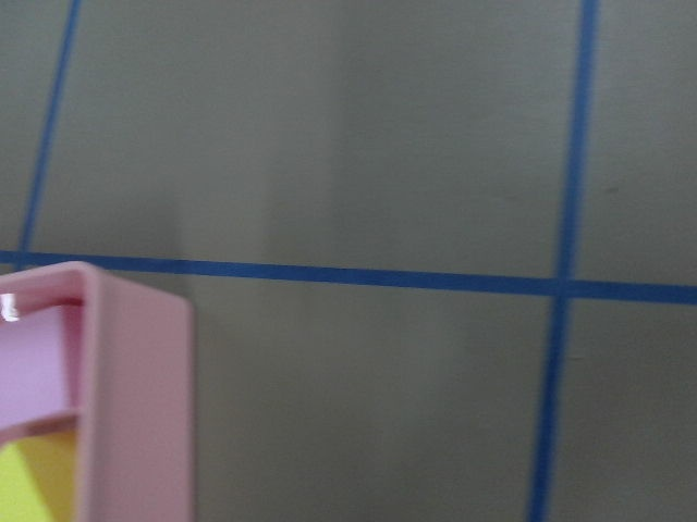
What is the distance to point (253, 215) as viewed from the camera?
0.353 metres

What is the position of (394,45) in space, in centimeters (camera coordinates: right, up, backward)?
(3.1, 14.6, -34.1)

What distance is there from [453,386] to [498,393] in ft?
0.084

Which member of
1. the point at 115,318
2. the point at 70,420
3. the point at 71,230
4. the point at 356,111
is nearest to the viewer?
the point at 115,318

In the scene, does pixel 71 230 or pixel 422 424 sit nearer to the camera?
pixel 422 424

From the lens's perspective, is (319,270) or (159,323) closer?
(159,323)

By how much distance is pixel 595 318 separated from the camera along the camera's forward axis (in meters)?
0.282

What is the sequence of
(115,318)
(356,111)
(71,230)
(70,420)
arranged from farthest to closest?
(71,230)
(356,111)
(70,420)
(115,318)

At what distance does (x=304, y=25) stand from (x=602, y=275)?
0.864 feet

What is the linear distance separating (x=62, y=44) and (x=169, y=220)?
202 millimetres

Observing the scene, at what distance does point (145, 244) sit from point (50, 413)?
132 millimetres

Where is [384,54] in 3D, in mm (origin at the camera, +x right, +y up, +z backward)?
(25, 139, -342)

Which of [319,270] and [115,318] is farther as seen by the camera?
[319,270]

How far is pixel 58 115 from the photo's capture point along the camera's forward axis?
41.9 centimetres

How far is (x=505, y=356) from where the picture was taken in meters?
0.293

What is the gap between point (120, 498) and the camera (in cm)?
24.5

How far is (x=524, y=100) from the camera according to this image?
311mm

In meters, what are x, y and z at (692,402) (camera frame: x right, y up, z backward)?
(0.181, -0.076, -0.264)

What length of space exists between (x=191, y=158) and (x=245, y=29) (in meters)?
0.105

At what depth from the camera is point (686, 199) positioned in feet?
0.912

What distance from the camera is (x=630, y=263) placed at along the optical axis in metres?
0.281

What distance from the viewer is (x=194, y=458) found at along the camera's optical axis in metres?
0.333

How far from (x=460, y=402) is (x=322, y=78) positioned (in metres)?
0.235
